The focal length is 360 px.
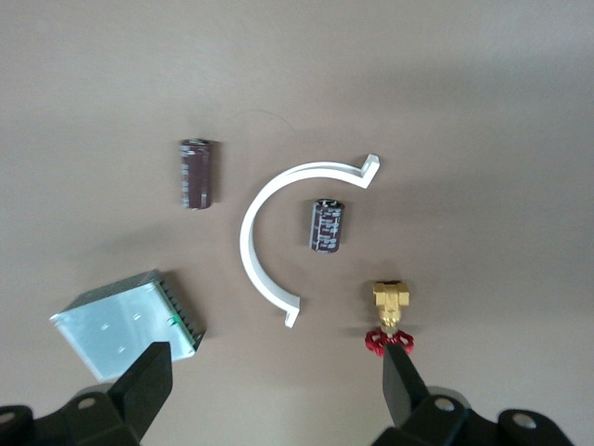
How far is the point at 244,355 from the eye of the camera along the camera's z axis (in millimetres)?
440

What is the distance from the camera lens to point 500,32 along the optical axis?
295 millimetres

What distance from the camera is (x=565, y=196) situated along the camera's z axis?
0.34m

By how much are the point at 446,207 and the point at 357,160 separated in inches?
3.99

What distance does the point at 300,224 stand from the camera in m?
0.37

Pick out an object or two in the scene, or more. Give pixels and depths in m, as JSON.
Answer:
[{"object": "red wheel", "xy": [376, 341], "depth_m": 0.385}, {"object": "metal heat sink", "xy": [125, 321], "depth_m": 0.384}, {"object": "white clip", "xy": [249, 242], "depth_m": 0.365}]

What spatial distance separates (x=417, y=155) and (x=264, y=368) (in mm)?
307

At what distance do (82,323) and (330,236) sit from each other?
0.29 m

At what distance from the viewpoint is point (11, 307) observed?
16.98 inches

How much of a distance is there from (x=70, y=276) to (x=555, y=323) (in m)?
0.55

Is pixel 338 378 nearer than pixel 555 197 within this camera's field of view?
No

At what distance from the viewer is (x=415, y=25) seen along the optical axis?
29.6 centimetres

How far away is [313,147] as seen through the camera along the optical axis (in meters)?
0.34

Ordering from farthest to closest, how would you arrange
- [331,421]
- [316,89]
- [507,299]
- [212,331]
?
[331,421] > [212,331] > [507,299] > [316,89]

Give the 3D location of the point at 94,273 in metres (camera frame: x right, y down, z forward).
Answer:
(-0.235, 0.053, 0.407)

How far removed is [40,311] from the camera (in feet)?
1.42

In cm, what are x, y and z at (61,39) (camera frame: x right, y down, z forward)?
(-21.0, -16.5, 31.5)

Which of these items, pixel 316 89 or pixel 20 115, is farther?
pixel 20 115
